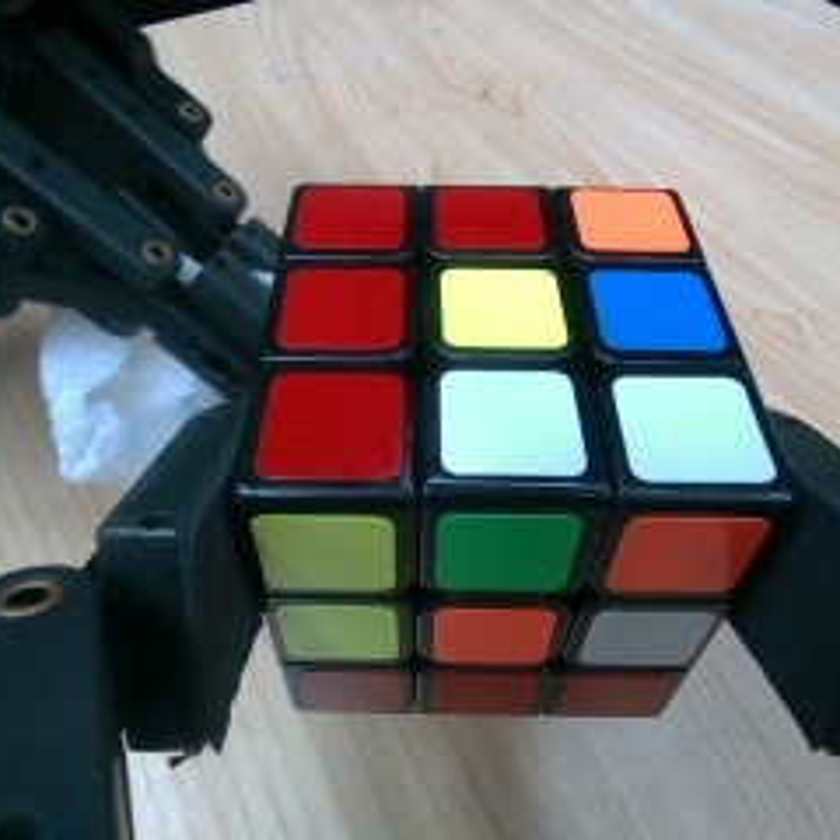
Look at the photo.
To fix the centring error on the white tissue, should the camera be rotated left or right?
left
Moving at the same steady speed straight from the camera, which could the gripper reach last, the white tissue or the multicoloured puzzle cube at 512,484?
the white tissue
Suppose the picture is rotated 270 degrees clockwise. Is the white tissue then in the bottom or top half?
bottom
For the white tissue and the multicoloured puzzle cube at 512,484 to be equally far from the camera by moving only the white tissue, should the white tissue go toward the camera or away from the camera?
toward the camera
